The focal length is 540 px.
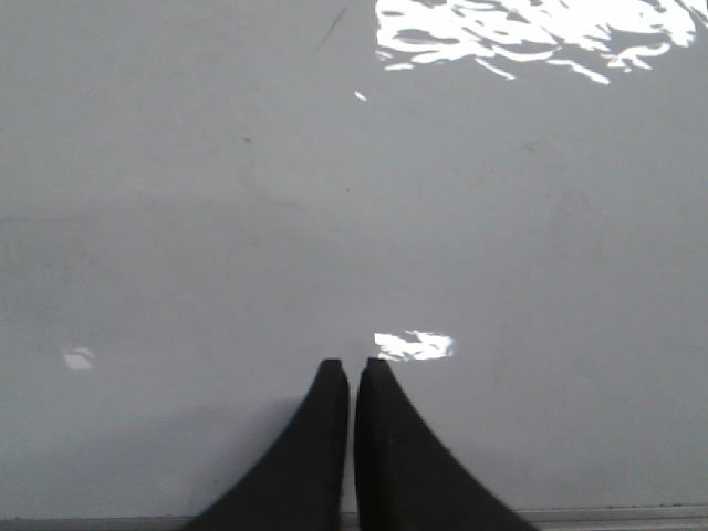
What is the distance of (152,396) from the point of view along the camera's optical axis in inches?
5.56

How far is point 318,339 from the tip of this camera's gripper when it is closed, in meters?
0.03

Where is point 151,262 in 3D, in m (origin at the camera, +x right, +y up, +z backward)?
(-0.053, -0.005, -0.144)

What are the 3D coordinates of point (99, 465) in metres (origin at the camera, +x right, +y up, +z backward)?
(-0.065, -0.056, -0.140)

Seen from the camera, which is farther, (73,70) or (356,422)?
(73,70)

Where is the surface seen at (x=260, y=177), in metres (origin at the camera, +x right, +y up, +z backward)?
(-0.025, 0.018, -0.147)

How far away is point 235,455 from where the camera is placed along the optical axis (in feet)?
0.46

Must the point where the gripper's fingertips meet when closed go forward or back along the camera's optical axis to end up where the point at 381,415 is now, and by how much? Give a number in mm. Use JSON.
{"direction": "back", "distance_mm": 28}

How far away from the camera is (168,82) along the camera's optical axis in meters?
0.15

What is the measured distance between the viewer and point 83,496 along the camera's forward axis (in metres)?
0.14

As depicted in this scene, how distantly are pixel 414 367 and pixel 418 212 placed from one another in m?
0.04

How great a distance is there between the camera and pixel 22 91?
146 mm

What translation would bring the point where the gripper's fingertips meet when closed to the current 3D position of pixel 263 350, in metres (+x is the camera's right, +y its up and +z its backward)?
(-0.023, 0.005, -0.027)

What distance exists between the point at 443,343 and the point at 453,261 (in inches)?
0.86

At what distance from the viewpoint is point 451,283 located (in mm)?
146

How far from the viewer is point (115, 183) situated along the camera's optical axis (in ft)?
0.48

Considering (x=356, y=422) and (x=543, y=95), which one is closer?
(x=356, y=422)

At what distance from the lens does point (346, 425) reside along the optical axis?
0.09m

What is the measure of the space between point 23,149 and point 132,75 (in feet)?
0.11

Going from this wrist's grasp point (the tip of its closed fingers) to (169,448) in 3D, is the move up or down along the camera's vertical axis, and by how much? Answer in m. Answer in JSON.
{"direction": "down", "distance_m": 0.019}

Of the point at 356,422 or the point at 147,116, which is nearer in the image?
the point at 356,422

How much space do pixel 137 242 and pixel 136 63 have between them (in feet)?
0.16

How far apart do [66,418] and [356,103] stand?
0.11 meters

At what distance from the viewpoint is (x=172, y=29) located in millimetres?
149

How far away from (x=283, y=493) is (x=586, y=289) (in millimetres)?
108
